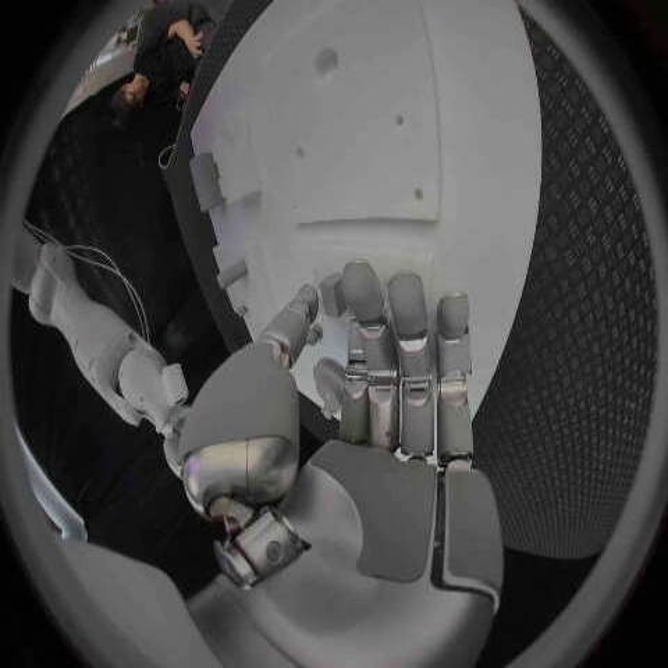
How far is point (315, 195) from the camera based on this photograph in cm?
11.3

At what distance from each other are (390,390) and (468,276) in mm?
66

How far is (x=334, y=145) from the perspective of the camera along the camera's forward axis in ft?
0.289

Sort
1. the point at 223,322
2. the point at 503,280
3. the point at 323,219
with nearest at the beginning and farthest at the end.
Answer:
the point at 503,280 < the point at 323,219 < the point at 223,322

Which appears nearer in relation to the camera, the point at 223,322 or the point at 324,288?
the point at 324,288

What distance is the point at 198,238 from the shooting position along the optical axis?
324 millimetres

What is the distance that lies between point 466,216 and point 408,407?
0.273 feet

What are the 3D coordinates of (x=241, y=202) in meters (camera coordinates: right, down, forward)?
(-0.106, -0.118, 0.175)

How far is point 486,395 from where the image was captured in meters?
0.112

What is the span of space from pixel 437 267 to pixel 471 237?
0.078ft

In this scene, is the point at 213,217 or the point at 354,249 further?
the point at 213,217

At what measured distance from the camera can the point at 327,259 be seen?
0.135 m

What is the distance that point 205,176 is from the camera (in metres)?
0.159

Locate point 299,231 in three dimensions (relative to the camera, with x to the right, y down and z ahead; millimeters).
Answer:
(-31, -68, 146)

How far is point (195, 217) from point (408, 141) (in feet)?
1.336

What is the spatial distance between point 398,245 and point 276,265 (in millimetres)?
131

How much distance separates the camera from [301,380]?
0.295m

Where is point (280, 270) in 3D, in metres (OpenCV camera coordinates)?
(-0.059, -0.053, 0.187)

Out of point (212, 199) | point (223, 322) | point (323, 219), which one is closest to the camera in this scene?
point (323, 219)

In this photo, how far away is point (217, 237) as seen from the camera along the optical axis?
0.252 m

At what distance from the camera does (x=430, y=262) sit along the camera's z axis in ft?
0.304

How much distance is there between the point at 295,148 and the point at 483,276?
13.2 cm

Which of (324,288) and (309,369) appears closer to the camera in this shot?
(324,288)
